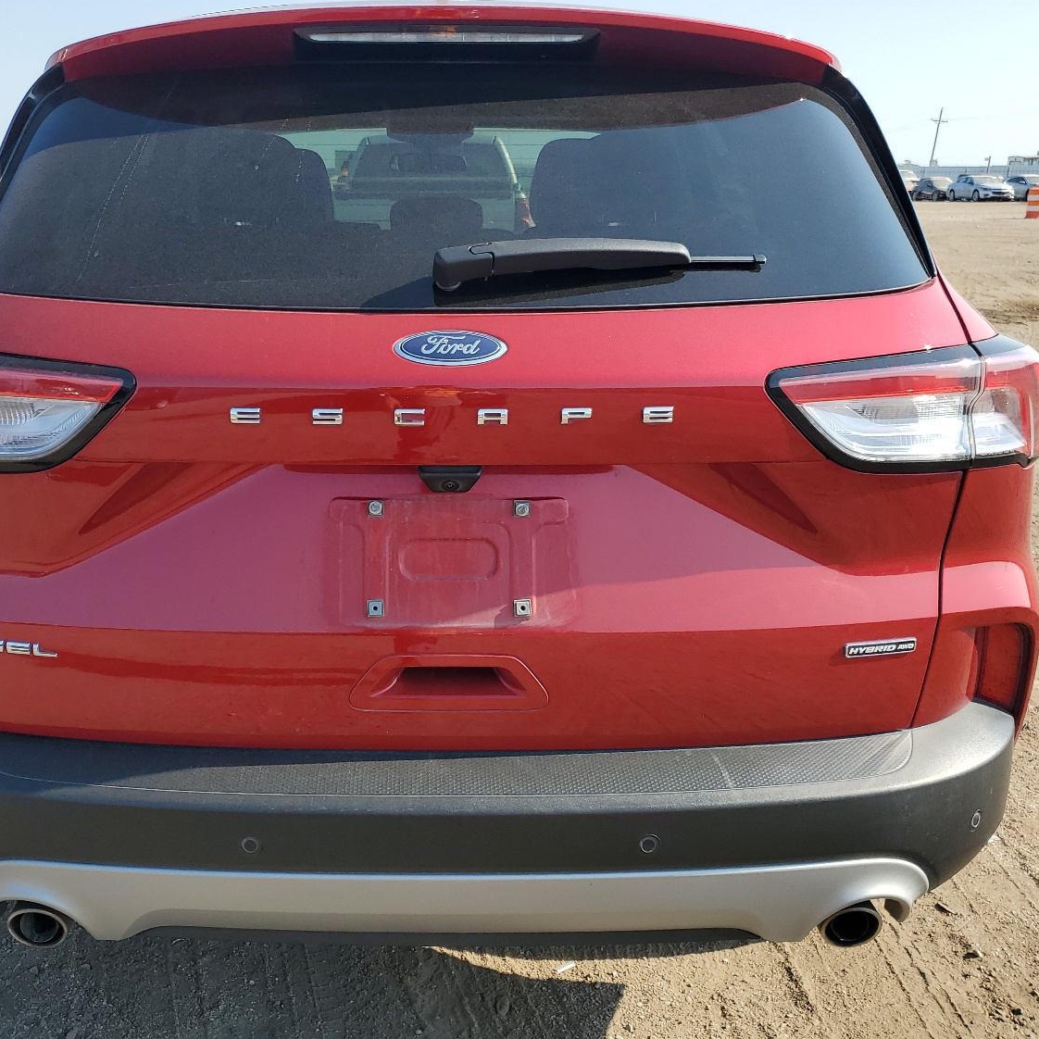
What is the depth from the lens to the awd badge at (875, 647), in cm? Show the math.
Edge pixels: (843, 651), (916, 644)
True span parallel to the image plane ≈ 9.2 cm
Span in pixels = sqrt((916 - 843)^2 + (651 - 644)^2) = 73 px
Focal length ≈ 1110 px
Depth = focal length * true span / span in pixels = 1110 * 9.2 / 73 = 139.9 cm
